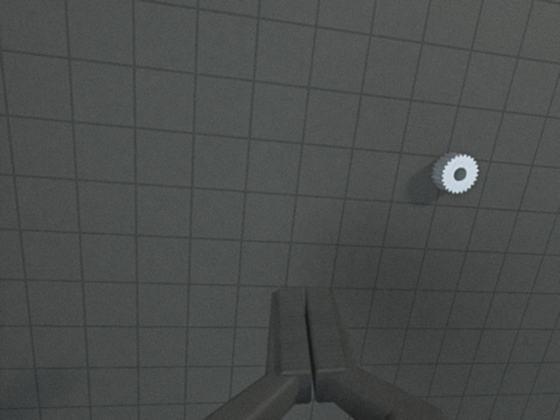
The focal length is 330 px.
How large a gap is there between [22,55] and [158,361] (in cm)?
16.6

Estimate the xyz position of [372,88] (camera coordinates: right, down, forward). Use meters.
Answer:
(0.046, -0.060, 0.164)

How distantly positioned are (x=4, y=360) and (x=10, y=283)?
0.153 ft

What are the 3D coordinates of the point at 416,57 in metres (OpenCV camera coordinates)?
(0.067, -0.075, 0.162)

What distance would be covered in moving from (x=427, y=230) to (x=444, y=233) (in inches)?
0.45

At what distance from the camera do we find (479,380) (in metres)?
0.227

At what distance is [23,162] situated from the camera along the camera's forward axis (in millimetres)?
152

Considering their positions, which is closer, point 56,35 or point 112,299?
point 56,35

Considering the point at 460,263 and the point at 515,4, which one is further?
the point at 460,263

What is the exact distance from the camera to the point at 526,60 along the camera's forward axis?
0.170m

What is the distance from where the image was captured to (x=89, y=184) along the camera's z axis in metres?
0.158

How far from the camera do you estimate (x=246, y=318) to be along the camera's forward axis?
189mm

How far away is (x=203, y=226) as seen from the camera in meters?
0.171

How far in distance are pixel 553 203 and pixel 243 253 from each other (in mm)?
185

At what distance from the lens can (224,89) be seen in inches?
6.09

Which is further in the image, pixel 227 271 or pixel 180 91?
pixel 227 271

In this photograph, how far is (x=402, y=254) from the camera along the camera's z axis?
0.628 ft

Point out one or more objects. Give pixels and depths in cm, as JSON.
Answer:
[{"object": "gear", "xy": [461, 175], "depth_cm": 17.6}]
